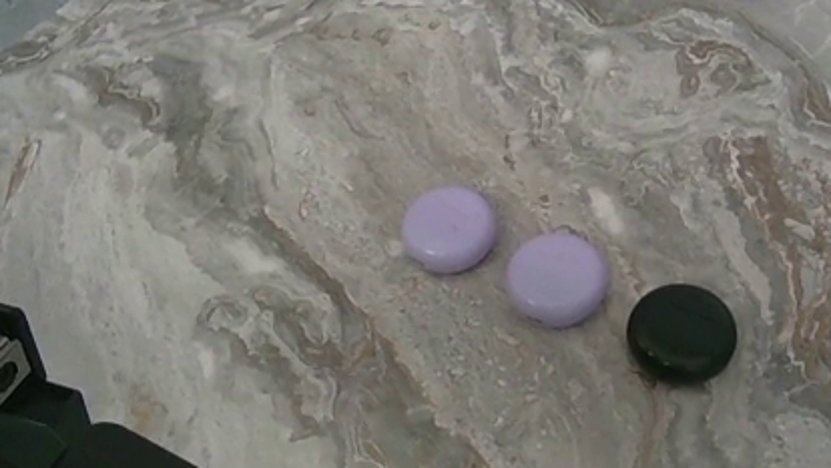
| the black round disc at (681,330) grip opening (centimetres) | 4.8 |
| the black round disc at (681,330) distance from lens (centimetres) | 35.6 |
